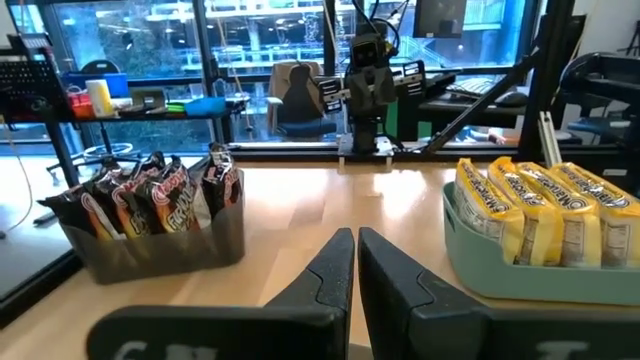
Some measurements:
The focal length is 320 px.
Does the surface at [180, 113] appear closer to the camera than the surface at [80, 84] in this picture? Reply YES or NO.
YES
Which of these is closer to the viewer: the surface at [76, 41] or the surface at [94, 233]?
surface at [94, 233]
What depth would a depth sensor at the camera report for the surface at [12, 155]? Measure in metres. Just the number.
3.32
How far does the camera sit from the surface at [497, 14]? Measure in metres. Just the number.
3.04
2 metres: is the surface at [278, 51] farther than that from the camera? Reply YES or NO.
YES
Can you estimate how far the surface at [278, 51] is from the surface at [180, 113]? Measure in metres. Just the number.
1.51
